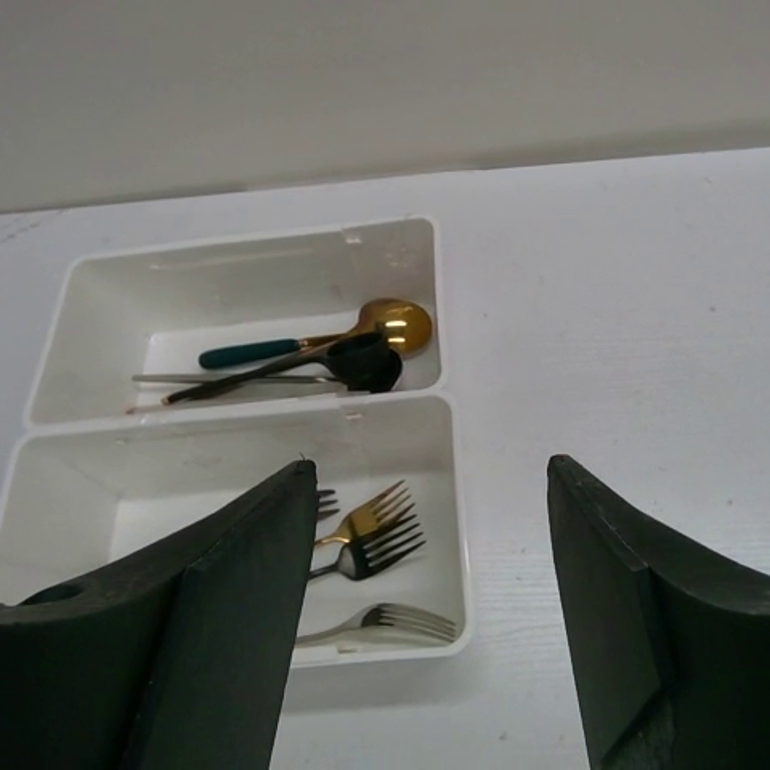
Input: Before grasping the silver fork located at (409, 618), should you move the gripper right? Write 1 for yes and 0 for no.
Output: 0
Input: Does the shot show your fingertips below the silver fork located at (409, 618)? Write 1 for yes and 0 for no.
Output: 0
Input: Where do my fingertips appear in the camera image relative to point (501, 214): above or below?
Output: below
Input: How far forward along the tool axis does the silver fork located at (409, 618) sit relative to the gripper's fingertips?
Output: about 0.059 m
